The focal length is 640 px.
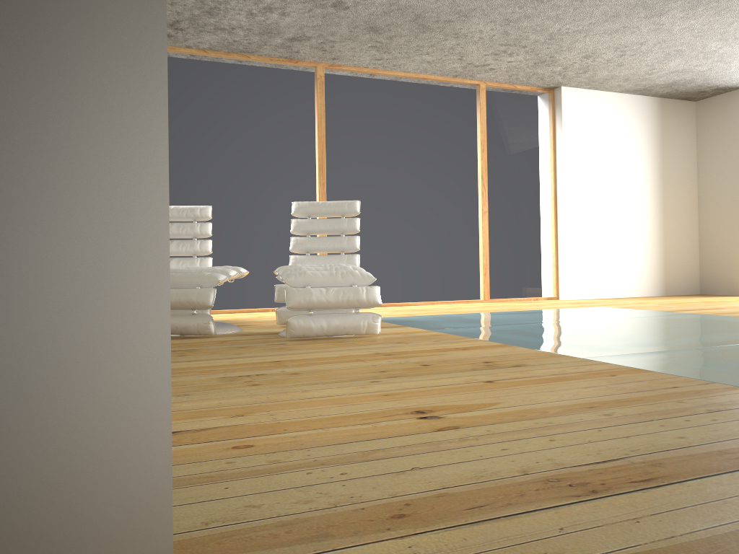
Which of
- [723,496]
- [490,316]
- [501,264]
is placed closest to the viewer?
[723,496]

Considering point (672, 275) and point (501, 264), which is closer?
point (501, 264)

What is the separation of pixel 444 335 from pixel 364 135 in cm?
328

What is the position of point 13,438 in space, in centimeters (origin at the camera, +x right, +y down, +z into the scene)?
(-26, 13, 47)

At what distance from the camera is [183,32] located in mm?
5483

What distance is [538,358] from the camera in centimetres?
280

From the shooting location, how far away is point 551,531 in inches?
39.0

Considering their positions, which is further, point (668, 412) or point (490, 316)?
point (490, 316)

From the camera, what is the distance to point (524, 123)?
730cm

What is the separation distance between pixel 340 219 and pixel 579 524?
4.28 metres

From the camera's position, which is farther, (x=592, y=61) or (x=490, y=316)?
(x=592, y=61)

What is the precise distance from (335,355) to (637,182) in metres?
6.00

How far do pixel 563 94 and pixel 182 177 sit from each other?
4362mm

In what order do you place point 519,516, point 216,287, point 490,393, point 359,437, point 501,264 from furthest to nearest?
point 501,264, point 216,287, point 490,393, point 359,437, point 519,516

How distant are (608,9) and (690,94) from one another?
3302 millimetres

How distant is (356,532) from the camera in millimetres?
998

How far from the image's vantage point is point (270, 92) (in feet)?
20.3

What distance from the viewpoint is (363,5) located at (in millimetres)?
4971

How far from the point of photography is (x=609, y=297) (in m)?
7.54

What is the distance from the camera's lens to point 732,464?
1.30 metres

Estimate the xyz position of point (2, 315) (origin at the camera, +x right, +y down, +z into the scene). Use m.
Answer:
(-0.27, 0.04, 0.47)

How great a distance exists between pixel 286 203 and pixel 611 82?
3.95 metres

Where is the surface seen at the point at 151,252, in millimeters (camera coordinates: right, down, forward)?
(-175, -5, 514)
